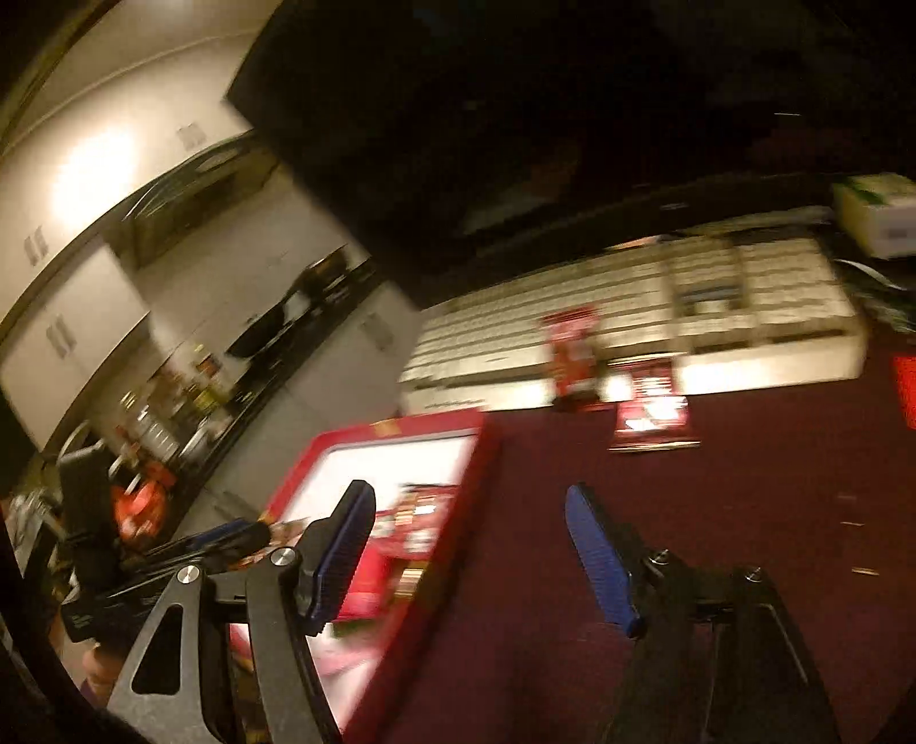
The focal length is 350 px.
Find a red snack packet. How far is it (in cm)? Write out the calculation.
Location: (573, 365)
Edge pixels: (568, 309), (583, 404)
Span in pixels = √((583 − 568)² + (404 − 309)²) = 96 px
True span ≈ 6.9 cm
Distance = focal length × true span ÷ span in pixels = 350 × 6.9 ÷ 96 = 25.2 cm
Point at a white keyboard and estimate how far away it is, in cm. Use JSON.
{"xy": [761, 313], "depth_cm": 17.1}
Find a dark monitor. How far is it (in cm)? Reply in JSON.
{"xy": [481, 143], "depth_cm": 26.4}
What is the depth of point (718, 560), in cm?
11.9
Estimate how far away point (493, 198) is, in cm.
31.1
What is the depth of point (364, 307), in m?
1.19
